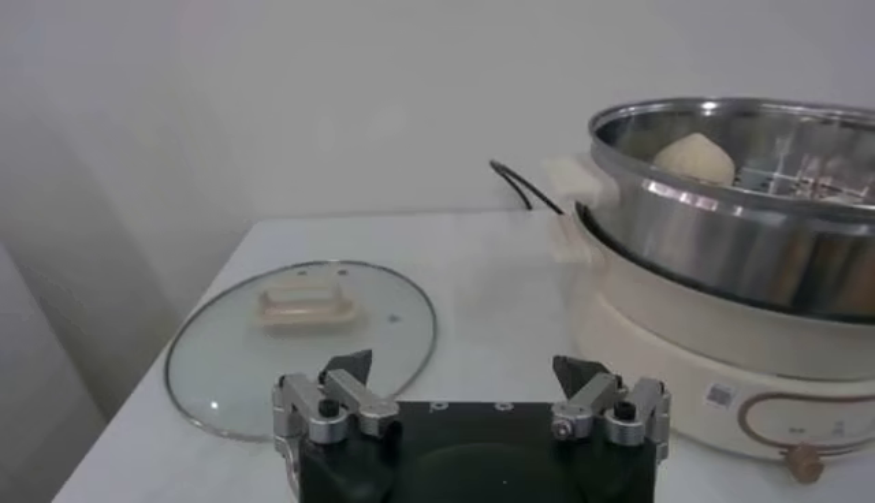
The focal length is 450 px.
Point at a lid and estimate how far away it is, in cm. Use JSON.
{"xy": [302, 335], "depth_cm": 49.1}
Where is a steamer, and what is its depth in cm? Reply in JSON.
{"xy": [738, 207], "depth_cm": 27.0}
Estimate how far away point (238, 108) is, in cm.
66.5
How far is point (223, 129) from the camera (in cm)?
67.9
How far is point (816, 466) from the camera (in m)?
0.318
